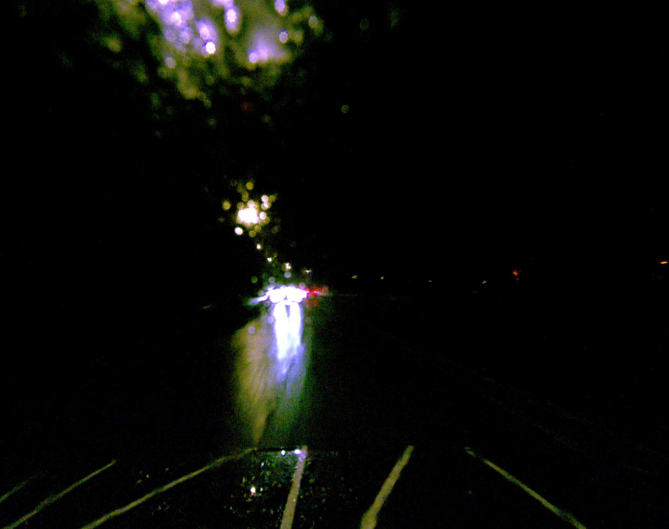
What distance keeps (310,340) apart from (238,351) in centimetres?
226

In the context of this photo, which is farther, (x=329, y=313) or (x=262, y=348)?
(x=329, y=313)

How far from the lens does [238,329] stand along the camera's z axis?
11737mm

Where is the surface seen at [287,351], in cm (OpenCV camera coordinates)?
(-121, 224, 797)

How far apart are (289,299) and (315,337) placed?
2269 centimetres

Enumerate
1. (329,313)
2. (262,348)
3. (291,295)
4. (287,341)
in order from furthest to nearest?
1. (291,295)
2. (329,313)
3. (287,341)
4. (262,348)

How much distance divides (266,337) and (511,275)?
21.5 m

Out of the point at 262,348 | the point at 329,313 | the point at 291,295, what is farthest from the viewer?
the point at 291,295

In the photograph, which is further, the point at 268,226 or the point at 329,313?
the point at 268,226

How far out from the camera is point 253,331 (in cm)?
1177

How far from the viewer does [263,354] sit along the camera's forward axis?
7653 mm

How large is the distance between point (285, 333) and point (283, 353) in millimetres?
3231

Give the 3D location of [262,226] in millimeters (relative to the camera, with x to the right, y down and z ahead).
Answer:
(-8273, -4347, 35971)

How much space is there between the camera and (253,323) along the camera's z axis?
13.9 m

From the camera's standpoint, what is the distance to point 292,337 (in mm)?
10021

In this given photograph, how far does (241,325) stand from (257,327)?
2.20ft

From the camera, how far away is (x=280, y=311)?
2013 centimetres

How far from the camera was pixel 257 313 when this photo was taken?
17.5m

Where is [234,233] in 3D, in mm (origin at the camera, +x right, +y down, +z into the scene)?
(-4174, -1319, 12958)

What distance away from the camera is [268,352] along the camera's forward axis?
25.9 ft

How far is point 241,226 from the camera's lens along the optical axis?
13.5 metres

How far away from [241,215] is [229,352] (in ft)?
22.8

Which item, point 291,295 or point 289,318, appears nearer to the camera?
point 289,318
